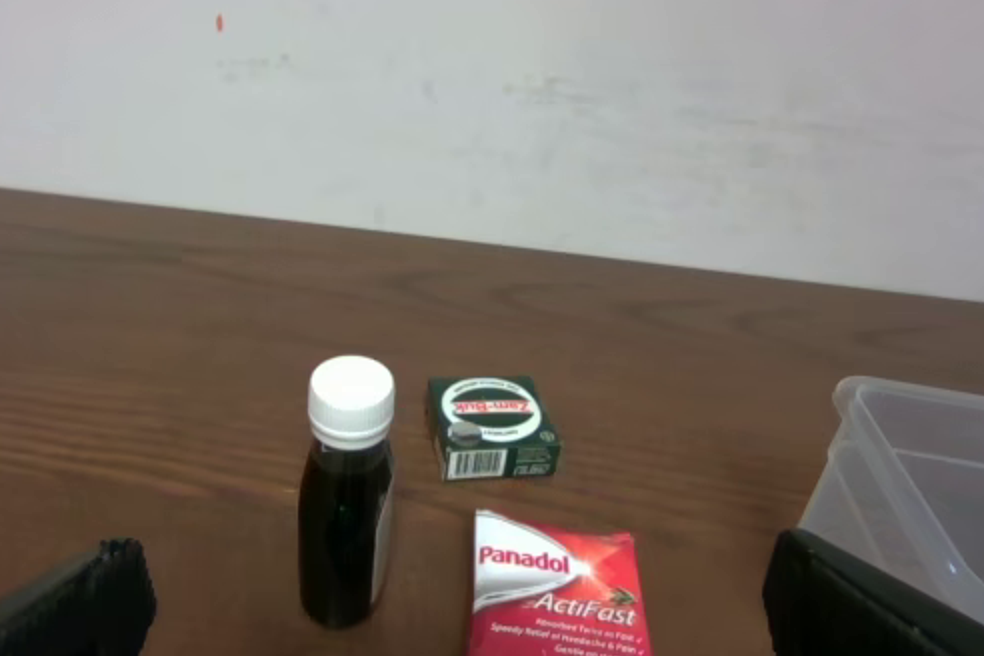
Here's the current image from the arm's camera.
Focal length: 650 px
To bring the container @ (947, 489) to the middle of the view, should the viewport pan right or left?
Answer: Right.
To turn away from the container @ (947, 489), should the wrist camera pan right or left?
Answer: Left.
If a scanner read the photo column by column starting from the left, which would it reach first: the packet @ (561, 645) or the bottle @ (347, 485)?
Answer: The bottle.
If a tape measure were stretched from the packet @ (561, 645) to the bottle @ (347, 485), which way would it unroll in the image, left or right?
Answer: Left.
